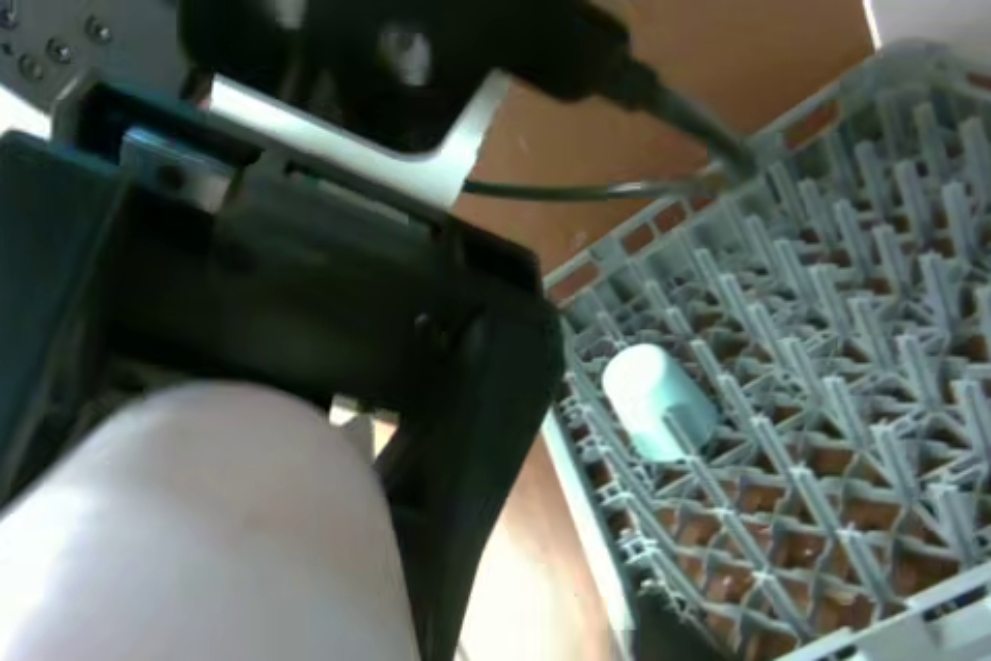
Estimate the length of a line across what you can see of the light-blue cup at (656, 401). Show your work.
True size ≈ 6.5 cm
Opposite edges: (624, 426), (688, 377)
Apparent size = √((688 - 624)² + (426 - 377)²) = 81 px
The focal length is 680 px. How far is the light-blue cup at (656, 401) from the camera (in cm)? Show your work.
Depth = focal length × true size / apparent size = 680 × 6.5 / 81 = 54.6 cm
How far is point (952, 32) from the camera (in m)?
0.654
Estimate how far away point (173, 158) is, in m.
0.113
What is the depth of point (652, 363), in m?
0.547
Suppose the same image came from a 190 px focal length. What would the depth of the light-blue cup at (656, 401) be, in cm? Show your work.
Depth = focal length × true size / apparent size = 190 × 6.5 / 81 = 15.2 cm
